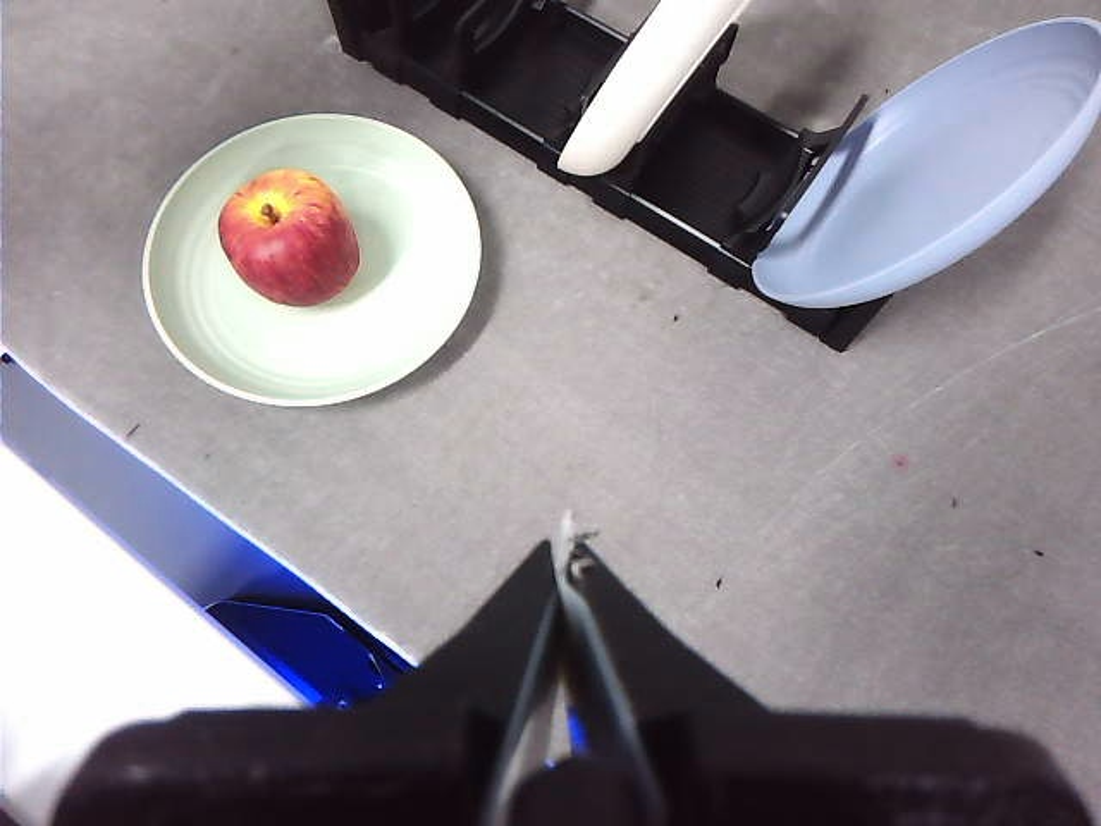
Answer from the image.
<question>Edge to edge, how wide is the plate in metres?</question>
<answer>0.198</answer>
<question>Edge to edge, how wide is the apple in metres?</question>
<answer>0.069</answer>
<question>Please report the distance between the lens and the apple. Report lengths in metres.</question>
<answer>0.420</answer>
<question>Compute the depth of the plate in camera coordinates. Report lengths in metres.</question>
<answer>0.492</answer>
